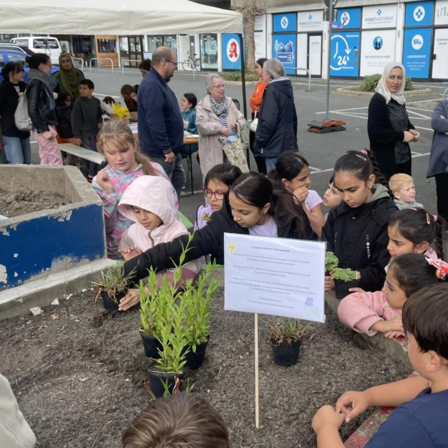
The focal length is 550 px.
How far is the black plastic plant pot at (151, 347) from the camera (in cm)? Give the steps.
Edges: (148, 334), (155, 359)
Physical size: about 10.8 cm
Size in pixels = sqrt((155 - 148)^2 + (359 - 334)^2) = 26 px
Depth = focal length * physical size / size in pixels = 550 * 10.8 / 26 = 228.5 cm
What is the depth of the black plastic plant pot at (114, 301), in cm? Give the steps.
Edges: (100, 294), (125, 294)
Physical size: about 12.9 cm
Size in pixels = 125 - 100 = 25 px
Depth = focal length * physical size / size in pixels = 550 * 12.9 / 25 = 283.8 cm
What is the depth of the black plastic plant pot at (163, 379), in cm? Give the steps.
Edges: (147, 377), (183, 377)
Physical size: about 13.9 cm
Size in pixels = 183 - 147 = 36 px
Depth = focal length * physical size / size in pixels = 550 * 13.9 / 36 = 212.4 cm
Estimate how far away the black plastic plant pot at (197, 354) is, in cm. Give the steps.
Edges: (207, 340), (187, 368)
Physical size: about 14.5 cm
Size in pixels = sqrt((207 - 187)^2 + (368 - 340)^2) = 34 px
Depth = focal length * physical size / size in pixels = 550 * 14.5 / 34 = 234.6 cm
